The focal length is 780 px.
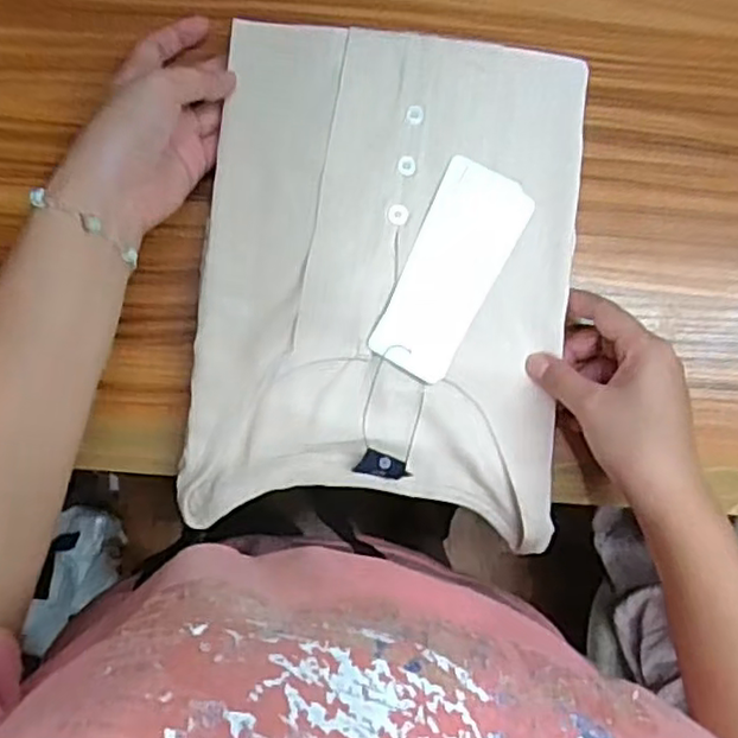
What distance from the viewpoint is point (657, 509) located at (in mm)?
381

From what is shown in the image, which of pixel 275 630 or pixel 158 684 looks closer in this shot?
pixel 158 684

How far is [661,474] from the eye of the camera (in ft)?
1.260

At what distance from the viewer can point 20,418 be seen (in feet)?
1.060

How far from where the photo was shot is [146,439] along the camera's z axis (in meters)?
0.463

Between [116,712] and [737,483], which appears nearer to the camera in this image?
[116,712]

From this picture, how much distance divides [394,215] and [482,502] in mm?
171

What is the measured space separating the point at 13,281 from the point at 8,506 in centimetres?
10.0

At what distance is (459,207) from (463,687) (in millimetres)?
278

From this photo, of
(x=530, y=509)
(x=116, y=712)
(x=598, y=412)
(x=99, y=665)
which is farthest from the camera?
(x=530, y=509)

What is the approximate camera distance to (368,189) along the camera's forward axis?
430 mm

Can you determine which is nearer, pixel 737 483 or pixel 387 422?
pixel 387 422

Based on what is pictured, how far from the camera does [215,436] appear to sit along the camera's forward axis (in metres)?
0.428

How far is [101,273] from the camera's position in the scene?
364 mm

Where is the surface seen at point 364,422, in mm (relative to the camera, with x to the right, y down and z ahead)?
(-2, 29, 423)

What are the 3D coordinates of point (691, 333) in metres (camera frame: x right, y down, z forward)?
(0.200, -0.022, 0.481)

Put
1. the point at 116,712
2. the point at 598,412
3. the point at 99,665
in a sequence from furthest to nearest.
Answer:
the point at 598,412, the point at 99,665, the point at 116,712

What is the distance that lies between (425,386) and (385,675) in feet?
0.755

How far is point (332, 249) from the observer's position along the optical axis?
0.428 meters

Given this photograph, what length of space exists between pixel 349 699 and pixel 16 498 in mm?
174

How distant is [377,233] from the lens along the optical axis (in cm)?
43.0

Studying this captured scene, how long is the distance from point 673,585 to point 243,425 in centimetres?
23.5

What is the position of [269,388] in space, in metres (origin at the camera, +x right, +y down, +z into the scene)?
(-0.054, 0.011, 0.428)
